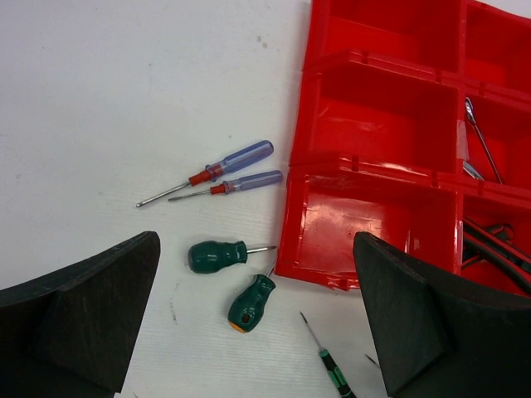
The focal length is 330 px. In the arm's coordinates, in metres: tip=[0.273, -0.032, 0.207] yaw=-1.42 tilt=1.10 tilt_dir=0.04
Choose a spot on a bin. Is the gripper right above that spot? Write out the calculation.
Bin: at (365, 170)
Going straight down, the gripper lands at: (222, 256)
Offset right in the picture ≈ 0.133 m
Offset up in the picture ≈ 0.083 m
Picture right, in the arm's axes = (cos(yaw), sin(yaw)) = (cos(-1.42), sin(-1.42)) = (0.150, -0.989)
Picture up, in the arm's axes = (-sin(yaw), cos(yaw)) = (0.989, 0.150)
Move = offset right · picture right + offset up · picture up = 0.133 · (0.150, -0.989) + 0.083 · (0.989, 0.150) = (0.102, -0.119) m
New position = tip + move = (0.273, -0.032) + (0.102, -0.119) = (0.375, -0.151) m
Distance to move = √(0.102² + (-0.119)²) = 0.157 m
Lined up (within 0.02 m)? 0.157 ≥ 0.02, so no
